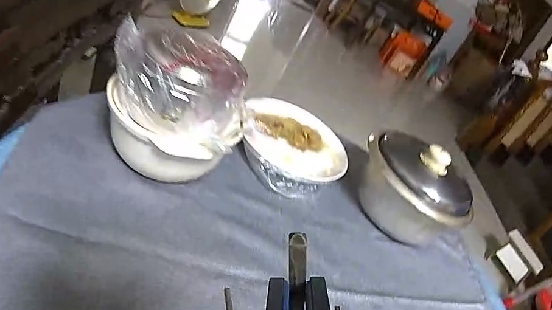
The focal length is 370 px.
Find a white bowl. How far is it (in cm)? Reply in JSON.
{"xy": [134, 144], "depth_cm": 39.8}
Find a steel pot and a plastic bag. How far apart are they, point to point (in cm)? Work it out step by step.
Steel pot: at (411, 193), depth ≈ 53.1 cm
Plastic bag: at (181, 81), depth ≈ 36.7 cm
Gap in the image plane ≈ 31.5 cm
Depth gap = 53.1 − 36.7 = 16.4 cm
Distance = √(gap in the image plane² + depth gap²) = √(31.5² + 16.4²) = 35.5 cm
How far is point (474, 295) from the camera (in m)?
0.59
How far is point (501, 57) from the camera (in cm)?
444.4
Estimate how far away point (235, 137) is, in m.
0.44
